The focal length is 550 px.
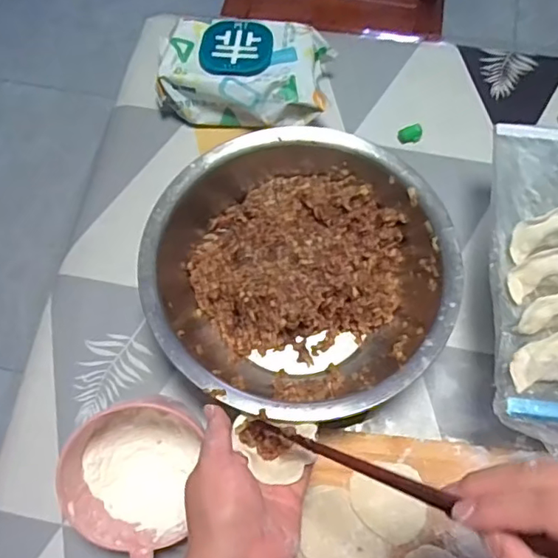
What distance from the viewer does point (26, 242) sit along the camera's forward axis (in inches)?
54.85

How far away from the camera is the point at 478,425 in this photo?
20.56 inches

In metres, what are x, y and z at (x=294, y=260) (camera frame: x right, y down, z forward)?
(0.015, -0.017, 0.517)

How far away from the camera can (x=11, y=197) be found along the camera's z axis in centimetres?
144.5

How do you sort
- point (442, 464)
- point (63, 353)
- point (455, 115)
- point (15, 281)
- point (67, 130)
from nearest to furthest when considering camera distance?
point (442, 464)
point (63, 353)
point (455, 115)
point (15, 281)
point (67, 130)

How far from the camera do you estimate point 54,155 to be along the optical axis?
152.3cm

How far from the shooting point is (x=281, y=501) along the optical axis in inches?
14.88

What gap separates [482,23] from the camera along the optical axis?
5.768 ft

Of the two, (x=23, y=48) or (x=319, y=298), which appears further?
(x=23, y=48)

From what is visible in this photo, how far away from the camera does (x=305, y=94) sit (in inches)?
23.27

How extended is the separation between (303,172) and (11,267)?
1072mm

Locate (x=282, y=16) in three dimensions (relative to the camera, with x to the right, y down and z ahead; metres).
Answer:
(0.007, -0.551, 1.152)

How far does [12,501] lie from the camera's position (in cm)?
48.0

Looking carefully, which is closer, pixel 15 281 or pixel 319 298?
pixel 319 298

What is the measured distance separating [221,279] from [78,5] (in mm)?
1513

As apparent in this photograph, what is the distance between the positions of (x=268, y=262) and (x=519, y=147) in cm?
25.5

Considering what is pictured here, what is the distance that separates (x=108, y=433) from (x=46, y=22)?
62.84 inches

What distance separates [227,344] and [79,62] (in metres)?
1.435

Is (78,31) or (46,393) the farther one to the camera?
(78,31)

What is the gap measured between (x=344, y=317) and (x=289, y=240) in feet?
0.300

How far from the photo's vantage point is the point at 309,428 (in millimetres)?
416

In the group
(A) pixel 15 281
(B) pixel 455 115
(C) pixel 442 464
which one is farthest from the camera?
(A) pixel 15 281

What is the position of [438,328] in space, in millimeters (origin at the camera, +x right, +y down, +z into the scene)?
(130, 41, 449)
